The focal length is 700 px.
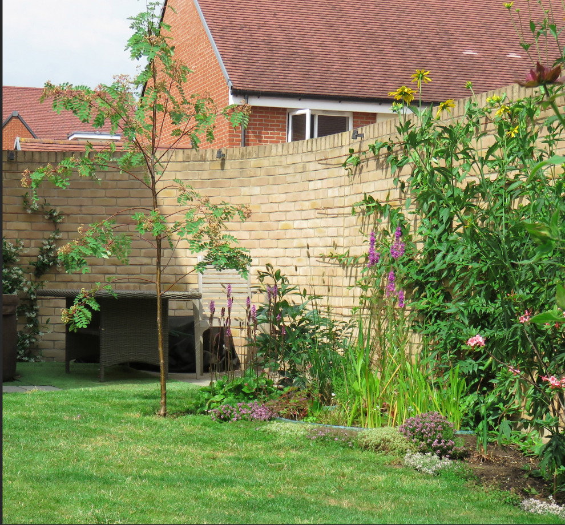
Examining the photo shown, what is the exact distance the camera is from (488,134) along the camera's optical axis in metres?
4.66

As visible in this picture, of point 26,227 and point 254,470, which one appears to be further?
point 26,227

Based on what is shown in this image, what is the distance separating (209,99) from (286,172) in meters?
2.33

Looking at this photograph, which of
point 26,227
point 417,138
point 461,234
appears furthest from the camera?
point 26,227

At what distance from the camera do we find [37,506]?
312 cm

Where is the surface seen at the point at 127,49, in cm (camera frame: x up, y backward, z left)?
(151, -498, 109)

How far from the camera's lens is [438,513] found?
3186 millimetres

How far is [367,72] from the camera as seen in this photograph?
13867 millimetres

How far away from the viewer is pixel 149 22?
5.05 meters

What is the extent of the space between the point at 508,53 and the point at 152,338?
12.2m

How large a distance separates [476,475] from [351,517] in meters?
1.00

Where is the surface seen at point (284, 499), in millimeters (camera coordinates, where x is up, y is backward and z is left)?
(-1120, -3328, -9)

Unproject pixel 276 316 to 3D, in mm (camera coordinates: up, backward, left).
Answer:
(-469, -6066, 52)

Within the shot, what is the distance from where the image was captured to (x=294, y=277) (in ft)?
24.7

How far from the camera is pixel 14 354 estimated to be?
663 centimetres

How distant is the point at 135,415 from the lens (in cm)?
523

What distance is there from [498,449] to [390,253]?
1665 millimetres

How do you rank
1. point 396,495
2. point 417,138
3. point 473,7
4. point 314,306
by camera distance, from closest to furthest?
point 396,495, point 417,138, point 314,306, point 473,7

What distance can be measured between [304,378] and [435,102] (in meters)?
9.23

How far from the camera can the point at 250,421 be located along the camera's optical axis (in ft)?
16.6

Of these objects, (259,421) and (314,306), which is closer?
(259,421)

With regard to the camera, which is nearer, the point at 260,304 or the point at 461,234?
the point at 461,234

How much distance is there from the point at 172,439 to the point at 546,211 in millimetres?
2668
